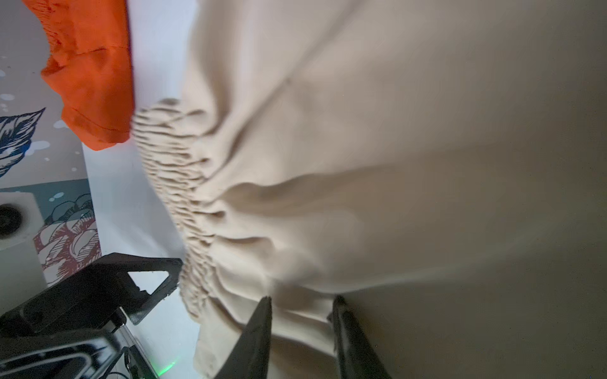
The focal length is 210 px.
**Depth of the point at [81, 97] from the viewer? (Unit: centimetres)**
23.9 centimetres

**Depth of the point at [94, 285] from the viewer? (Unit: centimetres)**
18.5 centimetres

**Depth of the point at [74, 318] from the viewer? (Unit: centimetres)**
16.7 centimetres

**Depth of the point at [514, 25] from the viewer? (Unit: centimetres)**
6.1 centimetres

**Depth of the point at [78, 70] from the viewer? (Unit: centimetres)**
23.9 centimetres

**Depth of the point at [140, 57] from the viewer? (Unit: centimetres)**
21.3 centimetres

